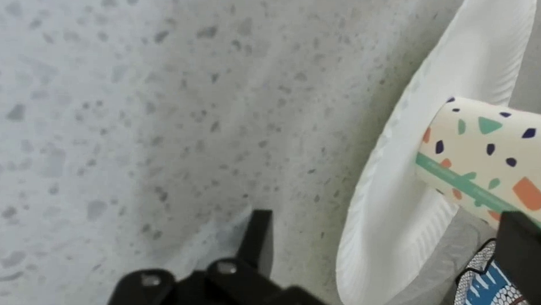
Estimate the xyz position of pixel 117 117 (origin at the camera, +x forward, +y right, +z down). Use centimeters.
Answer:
(9.8, -3.4, -0.8)

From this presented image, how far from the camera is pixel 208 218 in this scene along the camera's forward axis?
134mm

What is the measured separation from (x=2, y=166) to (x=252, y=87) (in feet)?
0.214

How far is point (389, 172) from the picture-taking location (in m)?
0.228

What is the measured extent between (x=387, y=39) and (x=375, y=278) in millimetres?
168

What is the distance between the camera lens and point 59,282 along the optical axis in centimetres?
10.4

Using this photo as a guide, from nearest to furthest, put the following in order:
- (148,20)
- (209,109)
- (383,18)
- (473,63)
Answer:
(148,20) < (209,109) < (383,18) < (473,63)

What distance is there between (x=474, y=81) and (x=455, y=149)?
6.9 centimetres

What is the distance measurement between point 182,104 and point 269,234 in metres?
0.058

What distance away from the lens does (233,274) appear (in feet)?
0.361

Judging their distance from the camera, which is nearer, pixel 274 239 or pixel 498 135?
pixel 274 239

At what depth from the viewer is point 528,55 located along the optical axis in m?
0.351

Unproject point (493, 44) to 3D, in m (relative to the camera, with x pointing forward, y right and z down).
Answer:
(0.257, 0.139, -0.068)

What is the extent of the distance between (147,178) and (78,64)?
0.034m

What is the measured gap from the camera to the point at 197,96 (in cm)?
11.2

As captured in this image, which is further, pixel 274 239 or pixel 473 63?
pixel 473 63

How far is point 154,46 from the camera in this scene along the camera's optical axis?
0.322 feet

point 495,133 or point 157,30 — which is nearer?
point 157,30

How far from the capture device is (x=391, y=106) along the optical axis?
19.8cm

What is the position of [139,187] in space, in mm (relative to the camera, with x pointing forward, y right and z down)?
(110, -33, 9)

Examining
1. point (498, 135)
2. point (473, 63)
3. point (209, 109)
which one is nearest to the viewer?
point (209, 109)

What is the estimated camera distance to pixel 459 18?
188 millimetres

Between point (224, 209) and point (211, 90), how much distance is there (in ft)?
0.139
